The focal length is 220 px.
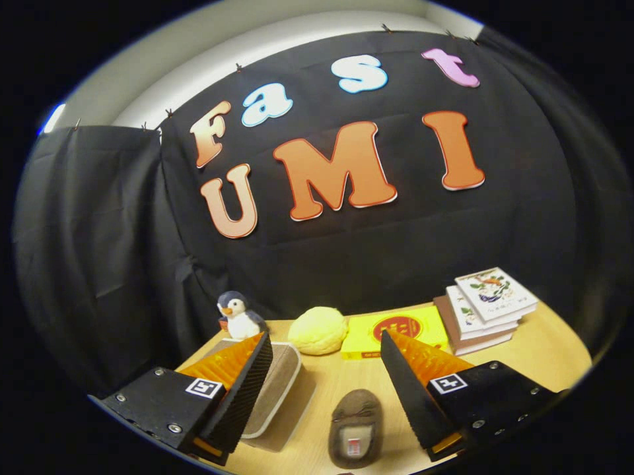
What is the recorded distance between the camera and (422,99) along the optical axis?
1.711 ft

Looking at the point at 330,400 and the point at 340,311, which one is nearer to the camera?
the point at 330,400

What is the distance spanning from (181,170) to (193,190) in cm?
17.2

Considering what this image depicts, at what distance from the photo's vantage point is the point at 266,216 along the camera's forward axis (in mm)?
780

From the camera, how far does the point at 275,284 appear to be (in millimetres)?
834

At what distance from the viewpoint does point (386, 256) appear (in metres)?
0.676

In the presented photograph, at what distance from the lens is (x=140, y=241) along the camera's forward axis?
814 millimetres

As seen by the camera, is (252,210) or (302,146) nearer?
(302,146)

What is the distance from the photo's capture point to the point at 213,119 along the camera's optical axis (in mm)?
792

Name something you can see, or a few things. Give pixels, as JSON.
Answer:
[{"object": "worktop", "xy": [551, 356]}]

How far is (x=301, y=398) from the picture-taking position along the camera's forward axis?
0.327m

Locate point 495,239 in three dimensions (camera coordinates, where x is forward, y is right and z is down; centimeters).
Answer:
(55.5, 60.7, -0.2)

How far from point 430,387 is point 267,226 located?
2.539 ft

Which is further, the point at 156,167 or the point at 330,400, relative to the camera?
the point at 156,167

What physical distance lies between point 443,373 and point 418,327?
463 millimetres

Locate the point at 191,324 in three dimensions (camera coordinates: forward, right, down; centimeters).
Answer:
(86.7, -63.5, 48.6)

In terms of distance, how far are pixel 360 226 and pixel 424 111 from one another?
51.2 cm

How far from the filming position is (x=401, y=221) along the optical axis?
0.641 m
